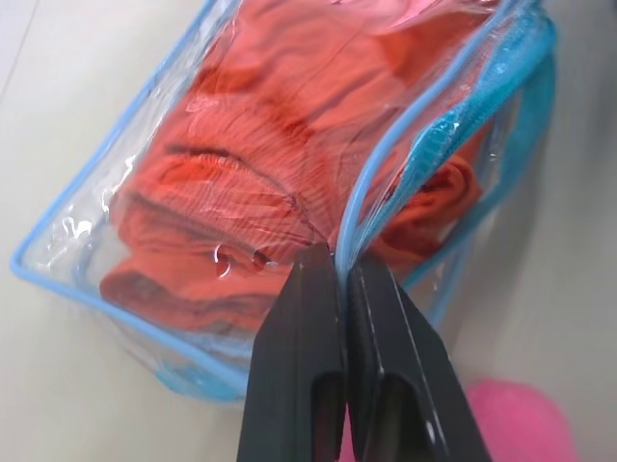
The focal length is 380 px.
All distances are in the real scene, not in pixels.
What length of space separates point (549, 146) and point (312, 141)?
0.097m

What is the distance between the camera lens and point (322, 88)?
0.144 m

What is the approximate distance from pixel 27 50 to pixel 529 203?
0.404 metres

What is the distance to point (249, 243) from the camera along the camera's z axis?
4.95 inches

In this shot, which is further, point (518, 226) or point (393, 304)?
point (518, 226)

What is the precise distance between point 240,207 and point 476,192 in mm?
80

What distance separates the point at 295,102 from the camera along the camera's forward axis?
0.144 meters

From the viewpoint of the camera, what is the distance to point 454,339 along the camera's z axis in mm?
131

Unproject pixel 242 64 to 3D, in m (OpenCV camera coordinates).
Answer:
(-0.028, -0.071, 0.160)

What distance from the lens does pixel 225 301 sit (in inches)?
5.01

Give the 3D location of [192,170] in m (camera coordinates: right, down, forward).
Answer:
(-0.044, -0.023, 0.144)

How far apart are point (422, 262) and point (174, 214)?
9.0cm

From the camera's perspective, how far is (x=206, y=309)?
13.3 cm

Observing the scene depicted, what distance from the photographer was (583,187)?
142mm

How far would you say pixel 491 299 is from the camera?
0.133 m

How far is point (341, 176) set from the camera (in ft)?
0.383

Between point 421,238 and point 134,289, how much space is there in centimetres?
11.1

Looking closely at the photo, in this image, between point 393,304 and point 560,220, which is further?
point 560,220

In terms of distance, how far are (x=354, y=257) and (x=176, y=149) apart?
10.0 cm

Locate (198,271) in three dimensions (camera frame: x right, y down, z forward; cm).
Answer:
(-3.9, 1.4, 13.5)
